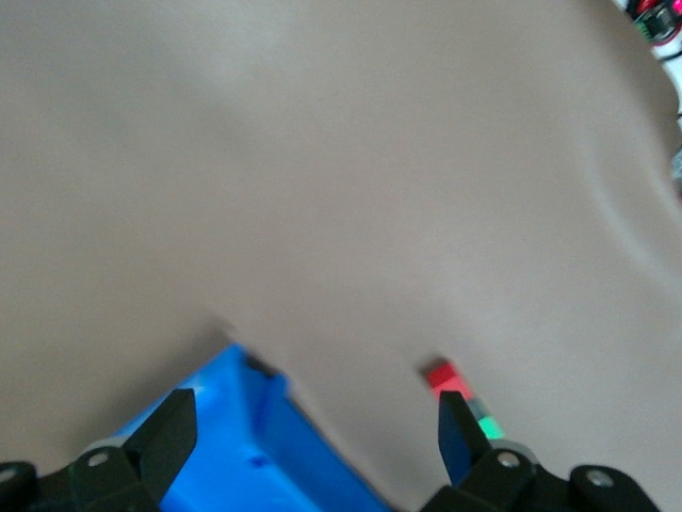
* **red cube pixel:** x=445, y=377
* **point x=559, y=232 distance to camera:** 46 centimetres
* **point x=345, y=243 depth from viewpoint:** 47 centimetres
